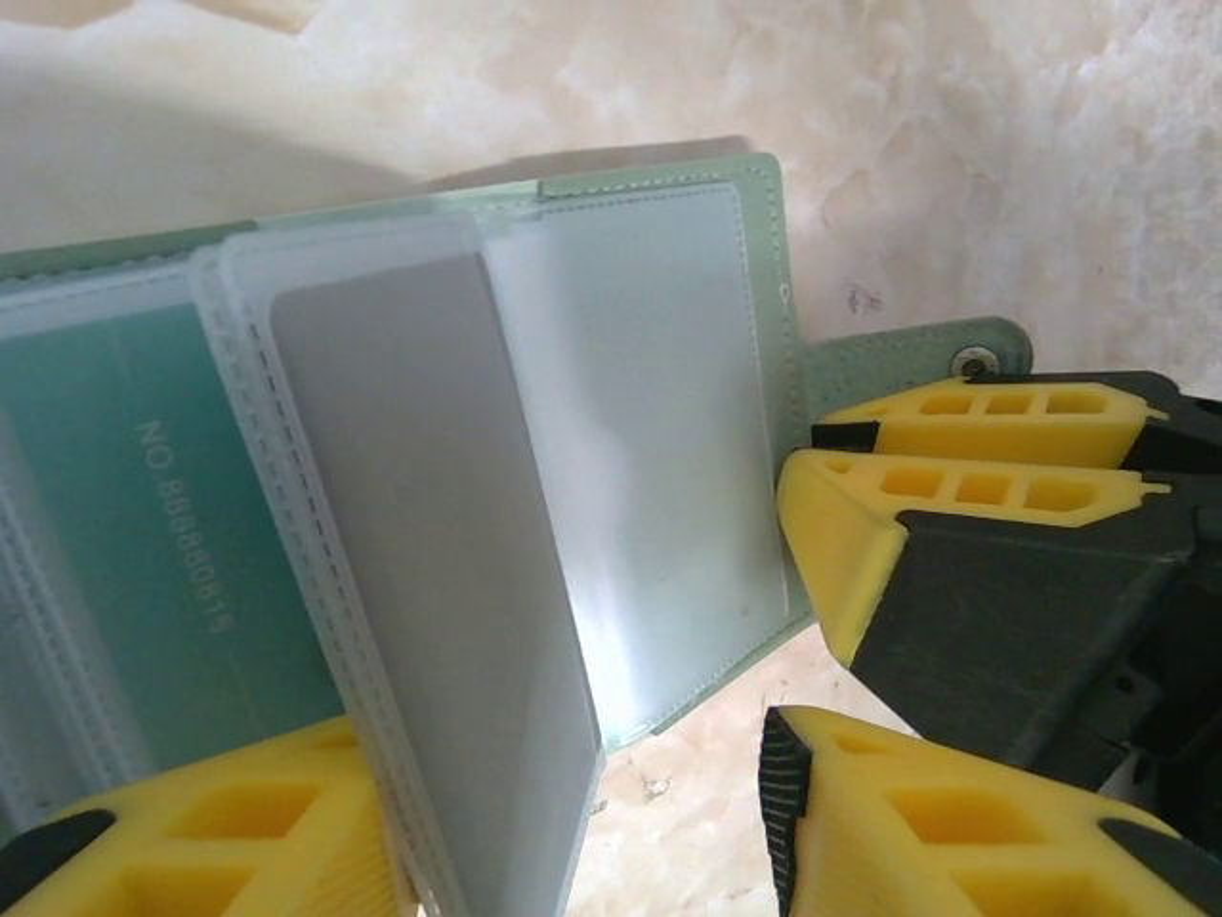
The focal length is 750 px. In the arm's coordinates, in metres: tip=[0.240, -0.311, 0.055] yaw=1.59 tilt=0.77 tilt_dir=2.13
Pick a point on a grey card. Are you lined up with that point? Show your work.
Grey card: pixel (440, 574)
Going straight down, the gripper lands at: (537, 702)
Error right in the picture ≈ -0.018 m
Error up in the picture ≈ 0.022 m
Picture right, in the arm's axes = (cos(yaw), sin(yaw)) = (cos(1.59), sin(1.59)) = (-0.019, 1.000)
Picture up, in the arm's axes = (-sin(yaw), cos(yaw)) = (-1.000, -0.019)
Move = error right × picture right + error up × picture up = -0.018 × (-0.019, 1.000) + 0.022 × (-1.000, -0.019) = (-0.022, -0.018) m
Goal = tip + move = (0.240, -0.311) + (-0.022, -0.018) = (0.218, -0.329) m
Length of the move = √((-0.022)² + (-0.018)²) = 0.028 m
Lined up (within 0.02 m)? 0.028 ≥ 0.02, so no
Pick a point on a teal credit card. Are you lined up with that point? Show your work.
Teal credit card: pixel (134, 516)
Going straight down, the gripper lands at: (537, 702)
Error right in the picture ≈ -0.045 m
Error up in the picture ≈ 0.028 m
Picture right, in the arm's axes = (cos(yaw), sin(yaw)) = (cos(1.59), sin(1.59)) = (-0.019, 1.000)
Picture up, in the arm's axes = (-sin(yaw), cos(yaw)) = (-1.000, -0.019)
Move = error right × picture right + error up × picture up = -0.045 × (-0.019, 1.000) + 0.028 × (-1.000, -0.019) = (-0.027, -0.046) m
Goal = tip + move = (0.240, -0.311) + (-0.027, -0.046) = (0.213, -0.357) m
Length of the move = √((-0.027)² + (-0.046)²) = 0.053 m
Lined up (within 0.02 m)? 0.053 ≥ 0.02, so no
